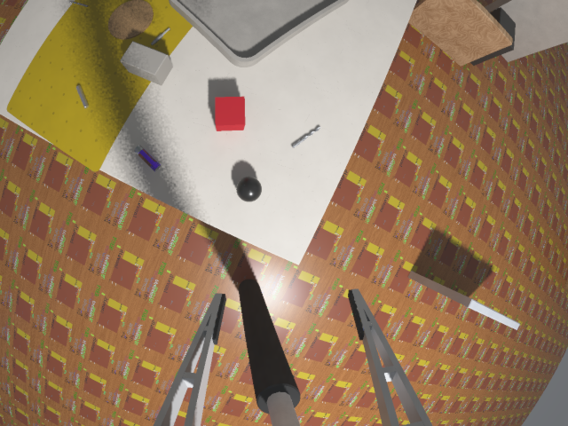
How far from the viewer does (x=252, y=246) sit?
113.6 centimetres

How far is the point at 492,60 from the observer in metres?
1.327

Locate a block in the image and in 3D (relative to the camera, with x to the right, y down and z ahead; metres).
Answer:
(146, 63), at (-0.207, -0.226, 0.361)

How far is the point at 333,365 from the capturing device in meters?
1.267

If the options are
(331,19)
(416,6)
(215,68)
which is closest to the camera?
(215,68)

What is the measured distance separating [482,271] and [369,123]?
112.7 centimetres

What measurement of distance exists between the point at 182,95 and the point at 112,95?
12.7 cm

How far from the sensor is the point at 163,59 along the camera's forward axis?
14.41 inches

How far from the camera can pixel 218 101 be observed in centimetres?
39.7

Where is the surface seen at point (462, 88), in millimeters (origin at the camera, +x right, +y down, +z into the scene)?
(997, -695, 1285)

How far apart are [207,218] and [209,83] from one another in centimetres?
22.4

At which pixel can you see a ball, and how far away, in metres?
(248, 189), 0.423 metres

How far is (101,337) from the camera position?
3.395 ft

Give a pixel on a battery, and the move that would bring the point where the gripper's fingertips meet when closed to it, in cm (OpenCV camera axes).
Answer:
(146, 158), offset (-21.7, -13.1, 25.7)

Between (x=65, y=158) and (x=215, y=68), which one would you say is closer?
(x=215, y=68)

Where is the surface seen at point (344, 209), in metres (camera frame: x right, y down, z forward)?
(0.257, -0.017, 1.199)

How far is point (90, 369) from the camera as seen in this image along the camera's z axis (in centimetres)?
103.1

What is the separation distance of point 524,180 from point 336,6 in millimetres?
1826

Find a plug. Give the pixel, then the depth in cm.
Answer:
(159, 37), 39.9 cm

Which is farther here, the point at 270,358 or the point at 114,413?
the point at 114,413

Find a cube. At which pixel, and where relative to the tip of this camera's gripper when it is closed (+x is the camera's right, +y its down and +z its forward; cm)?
(230, 114), offset (-8.1, -19.2, 24.8)

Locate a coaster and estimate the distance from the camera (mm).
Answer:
(130, 19), 385 mm

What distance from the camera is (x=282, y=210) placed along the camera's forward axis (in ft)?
1.565
